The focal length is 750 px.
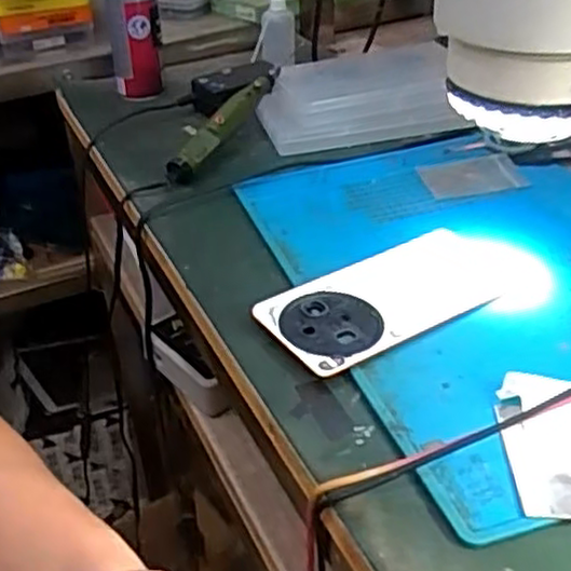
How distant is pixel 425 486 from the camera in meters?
0.35

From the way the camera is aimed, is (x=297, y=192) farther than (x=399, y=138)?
No

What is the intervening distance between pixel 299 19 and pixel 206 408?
0.49 meters

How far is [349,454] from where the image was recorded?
14.84 inches

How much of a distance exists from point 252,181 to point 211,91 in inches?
6.04

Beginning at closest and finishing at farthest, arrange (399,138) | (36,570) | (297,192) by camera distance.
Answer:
(36,570), (297,192), (399,138)

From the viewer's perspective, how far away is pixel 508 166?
606 mm

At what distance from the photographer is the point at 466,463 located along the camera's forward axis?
14.34 inches

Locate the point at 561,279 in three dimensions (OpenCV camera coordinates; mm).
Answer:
(170, -5, 480)

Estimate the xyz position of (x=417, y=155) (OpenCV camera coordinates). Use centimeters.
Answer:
(10.9, -10.8, 62.6)

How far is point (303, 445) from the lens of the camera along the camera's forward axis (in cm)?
38.2

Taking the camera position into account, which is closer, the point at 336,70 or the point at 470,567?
the point at 470,567

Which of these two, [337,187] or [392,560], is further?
[337,187]

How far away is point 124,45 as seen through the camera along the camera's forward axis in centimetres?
72.8

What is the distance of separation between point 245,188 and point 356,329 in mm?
196

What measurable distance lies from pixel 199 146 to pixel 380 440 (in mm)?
315

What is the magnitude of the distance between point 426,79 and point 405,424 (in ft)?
1.21

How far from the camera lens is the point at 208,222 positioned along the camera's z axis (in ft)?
1.83

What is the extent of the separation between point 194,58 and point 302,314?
19.61 inches

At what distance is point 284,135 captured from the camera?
64.3cm

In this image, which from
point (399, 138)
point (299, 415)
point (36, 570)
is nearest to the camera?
point (36, 570)

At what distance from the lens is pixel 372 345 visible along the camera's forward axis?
0.43 metres

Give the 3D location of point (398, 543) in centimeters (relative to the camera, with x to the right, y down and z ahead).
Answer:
(4.8, 10.9, 33.2)
